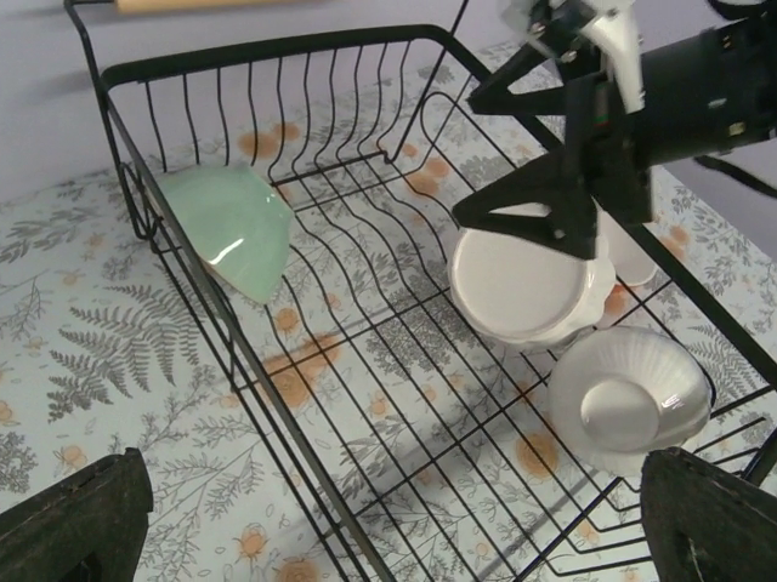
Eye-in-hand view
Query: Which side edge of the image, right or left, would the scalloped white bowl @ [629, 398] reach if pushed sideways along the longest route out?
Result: Left
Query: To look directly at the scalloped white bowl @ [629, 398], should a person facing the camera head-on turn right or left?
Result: Left
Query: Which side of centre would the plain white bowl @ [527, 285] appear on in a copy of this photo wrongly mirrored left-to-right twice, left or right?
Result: Right
